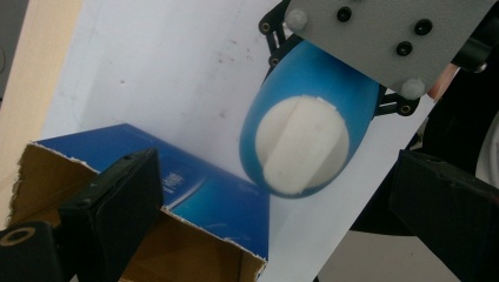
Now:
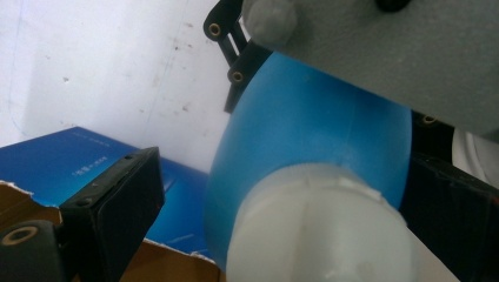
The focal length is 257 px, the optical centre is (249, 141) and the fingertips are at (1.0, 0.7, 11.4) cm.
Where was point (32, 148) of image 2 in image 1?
[86, 139]
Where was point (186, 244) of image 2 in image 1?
[220, 231]
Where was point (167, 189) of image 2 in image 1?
[202, 184]
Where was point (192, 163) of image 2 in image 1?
[222, 164]
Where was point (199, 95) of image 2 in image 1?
[235, 104]
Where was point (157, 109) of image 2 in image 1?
[197, 114]
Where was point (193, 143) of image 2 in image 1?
[226, 147]
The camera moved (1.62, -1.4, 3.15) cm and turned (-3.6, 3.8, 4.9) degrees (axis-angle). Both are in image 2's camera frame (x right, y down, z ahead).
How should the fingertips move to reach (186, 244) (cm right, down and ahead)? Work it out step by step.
In image 1: (220, 231)
Lens distortion: small
With the camera's turn undone = (220, 231) rotated by (3.6, -3.8, -4.9) degrees = (210, 217)
Disparity in y = 217 − 244 = -27 px
Pixels from centre = 217 − 141 = 76 px
Depth = (focal length × move down − pixels from centre × move ahead) ÷ disparity = (257 × (-1.4) − 76 × 3.15) ÷ (-27) = (-359.8 − 239.4) ÷ (-27) = -599.2 ÷ (-27) = 22.2 cm
Right of the camera ≈ -5.5 cm
Down from the camera ≈ 9.1 cm
Offset = (right, down, depth) − fingertips = (-5.5, 9.1, 22.2) − (1.0, 0.7, 11.4) = (-6.5, 8.4, 10.8) cm
Would the fingertips close on that exact spot? no
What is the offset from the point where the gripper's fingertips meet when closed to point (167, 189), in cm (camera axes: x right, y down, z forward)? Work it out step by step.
In image 1: (202, 184)
Lens distortion: small
With the camera's turn undone = (202, 184) rotated by (3.6, -3.8, -4.9) degrees = (188, 173)
Disparity in x = 188 − 167 = 21 px
Pixels from centre = 188 − 249 = -61 px
Depth = (focal length × move right − pixels from centre × move ahead) ÷ disparity = (257 × 1.62 − (-61) × 3.15) ÷ 21 = (416.34 − (-192.15)) ÷ 21 = 608.49 ÷ 21 = 29.0 cm
Right of the camera = (x − centre x) × depth ÷ focal length = (167 − 249) × 29.0 ÷ 257 = -9.3 cm
Down from the camera = (y − centre y) × depth ÷ focal length = (189 − 141) × 29.0 ÷ 257 = 5.4 cm
Offset = (right, down, depth) − fingertips = (-9.3, 5.4, 29.0) − (1.0, 0.7, 11.4) = (-10.3, 4.7, 17.6) cm
Would the fingertips close on that exact spot? no
